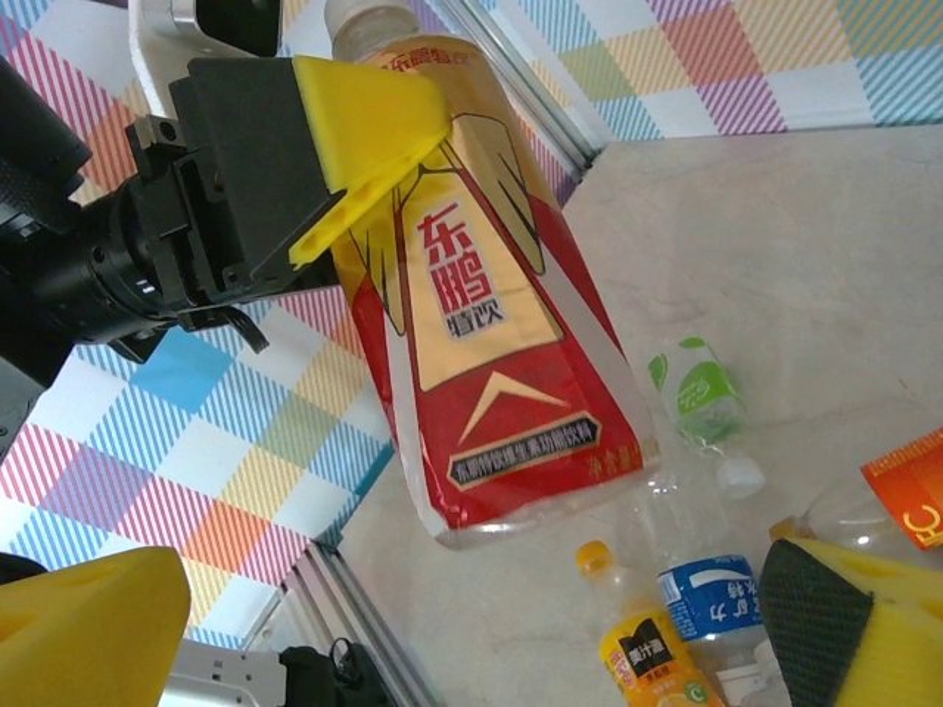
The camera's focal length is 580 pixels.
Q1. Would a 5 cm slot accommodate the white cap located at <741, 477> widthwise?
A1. Yes.

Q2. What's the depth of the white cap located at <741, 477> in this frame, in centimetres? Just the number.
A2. 44

